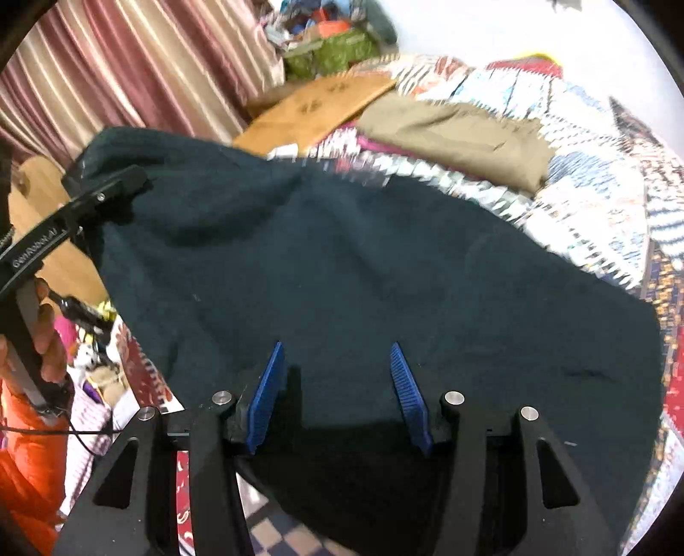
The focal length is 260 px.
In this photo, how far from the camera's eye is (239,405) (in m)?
0.070

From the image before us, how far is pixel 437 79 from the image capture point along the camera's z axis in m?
0.639

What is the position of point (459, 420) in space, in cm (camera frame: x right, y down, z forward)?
(3.5, 3.8, 6.1)

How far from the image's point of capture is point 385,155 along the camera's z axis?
0.331 metres

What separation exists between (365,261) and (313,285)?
36 mm

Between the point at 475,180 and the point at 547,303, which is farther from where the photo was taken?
the point at 475,180

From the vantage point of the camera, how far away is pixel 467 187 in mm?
235

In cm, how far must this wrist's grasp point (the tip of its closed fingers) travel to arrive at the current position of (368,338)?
2.3

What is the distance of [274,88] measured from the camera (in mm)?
1019

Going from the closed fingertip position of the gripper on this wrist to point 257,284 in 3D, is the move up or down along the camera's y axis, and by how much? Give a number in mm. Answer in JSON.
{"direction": "up", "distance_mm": 37}

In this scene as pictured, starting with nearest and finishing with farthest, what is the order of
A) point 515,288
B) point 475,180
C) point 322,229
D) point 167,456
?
point 167,456 < point 515,288 < point 322,229 < point 475,180

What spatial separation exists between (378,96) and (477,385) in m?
0.726

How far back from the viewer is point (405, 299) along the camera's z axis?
150 mm

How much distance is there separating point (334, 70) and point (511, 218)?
1.413 metres

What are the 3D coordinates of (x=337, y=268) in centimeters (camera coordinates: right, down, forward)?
(0.2, -1.0, 17.0)

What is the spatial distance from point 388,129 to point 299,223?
239 millimetres

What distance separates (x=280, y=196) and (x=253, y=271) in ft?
0.236

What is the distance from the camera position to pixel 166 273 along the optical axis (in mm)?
157

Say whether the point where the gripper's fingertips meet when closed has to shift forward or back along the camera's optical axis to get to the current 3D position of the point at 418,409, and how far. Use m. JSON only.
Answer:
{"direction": "back", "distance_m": 0.057}

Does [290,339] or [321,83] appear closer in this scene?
[290,339]

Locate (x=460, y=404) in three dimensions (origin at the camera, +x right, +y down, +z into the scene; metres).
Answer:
(0.038, 0.036, 0.067)

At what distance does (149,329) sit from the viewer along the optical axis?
0.134 metres

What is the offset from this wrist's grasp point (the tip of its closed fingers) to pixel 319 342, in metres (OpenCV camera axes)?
(-0.009, -0.004, 0.016)

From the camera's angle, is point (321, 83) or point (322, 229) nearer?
point (322, 229)

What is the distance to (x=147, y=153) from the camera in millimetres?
167

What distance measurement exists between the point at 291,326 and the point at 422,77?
0.942m

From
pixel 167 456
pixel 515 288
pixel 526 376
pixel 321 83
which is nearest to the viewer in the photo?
pixel 167 456
